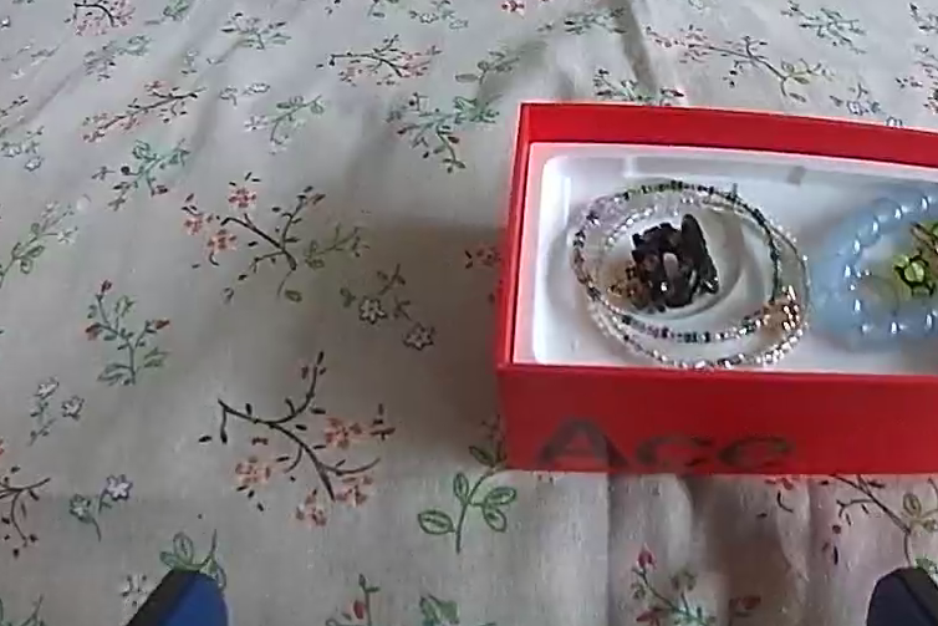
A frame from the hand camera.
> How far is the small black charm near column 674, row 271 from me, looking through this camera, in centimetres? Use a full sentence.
The small black charm near column 674, row 271 sits 20.2 centimetres from the camera.
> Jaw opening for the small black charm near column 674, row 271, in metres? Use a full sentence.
The estimated width of the small black charm near column 674, row 271 is 0.023 metres.
